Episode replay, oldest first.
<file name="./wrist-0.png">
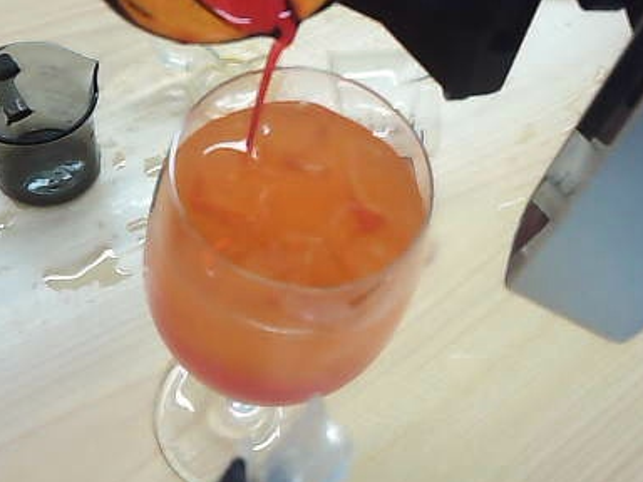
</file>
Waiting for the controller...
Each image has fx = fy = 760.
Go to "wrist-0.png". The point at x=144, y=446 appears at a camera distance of 13.4 inches.
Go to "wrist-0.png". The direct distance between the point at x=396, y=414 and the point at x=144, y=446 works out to 4.5 inches.
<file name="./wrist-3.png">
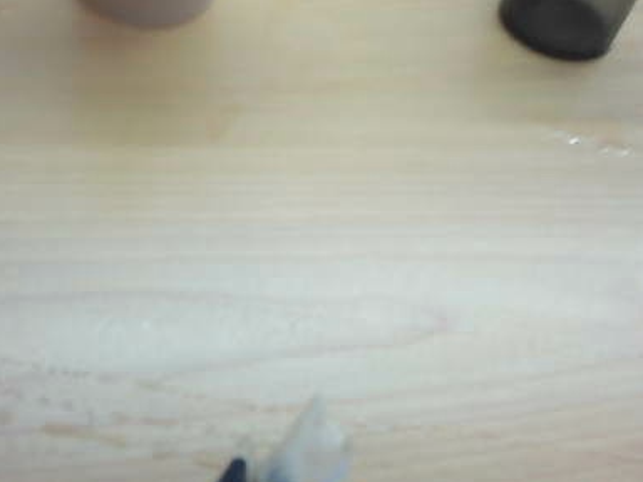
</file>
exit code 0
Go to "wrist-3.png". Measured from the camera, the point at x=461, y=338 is 8.7 inches away.
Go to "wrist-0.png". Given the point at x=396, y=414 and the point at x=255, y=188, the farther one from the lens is the point at x=396, y=414.
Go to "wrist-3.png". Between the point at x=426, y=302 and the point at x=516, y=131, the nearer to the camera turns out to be the point at x=426, y=302.
